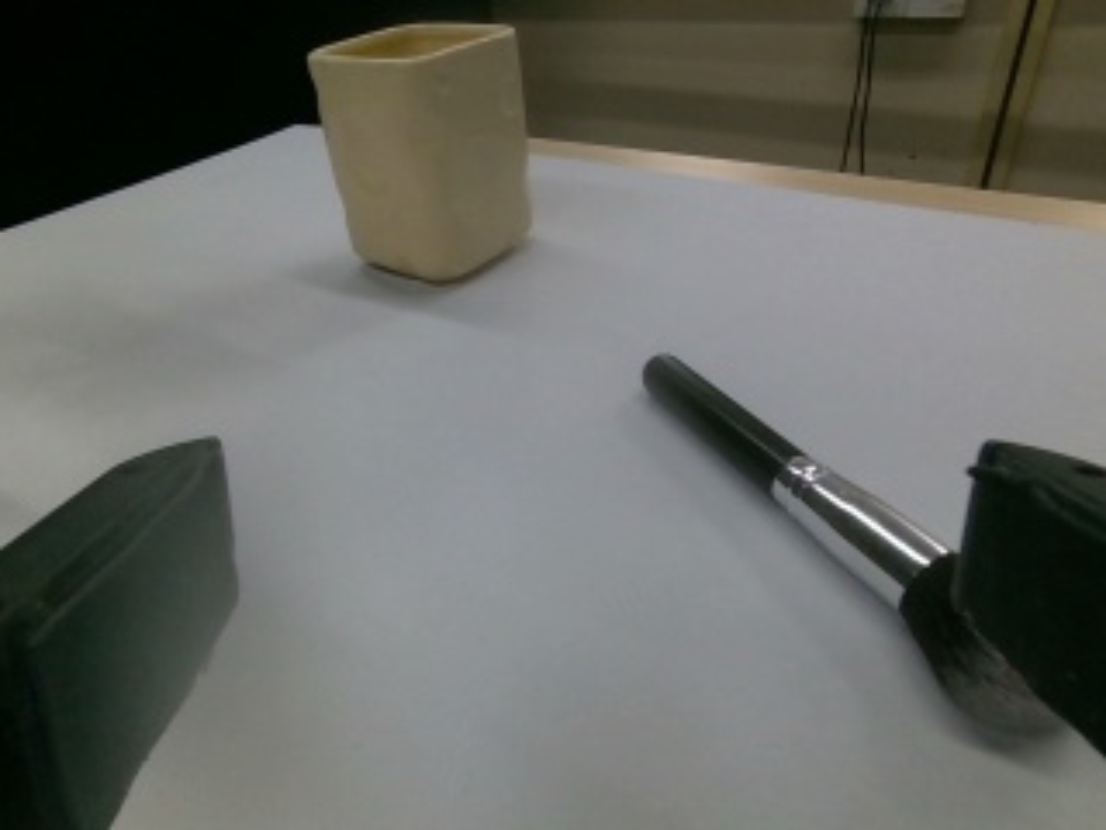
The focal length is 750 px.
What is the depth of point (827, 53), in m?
1.349
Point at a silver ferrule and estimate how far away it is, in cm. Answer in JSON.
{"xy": [865, 534], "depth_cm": 19.9}
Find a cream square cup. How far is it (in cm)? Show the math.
Pixel: (423, 150)
Opposite edges: (334, 173), (527, 131)
Size in the image = √((527 - 334)² + (173 - 131)²) = 198 px
True size ≈ 9.8 cm
Depth = focal length × true size / size in the image = 750 × 9.8 / 198 = 37.1 cm
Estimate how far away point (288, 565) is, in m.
0.232
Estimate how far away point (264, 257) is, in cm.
43.9
